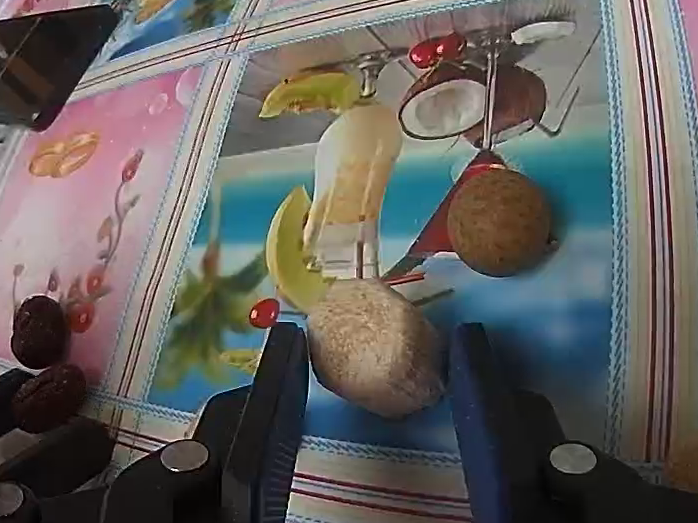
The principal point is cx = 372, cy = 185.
pos of the brown nut-like ball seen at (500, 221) relative to cam, x right, y up, z backward, in cm (2.6, -0.8, -11.9)
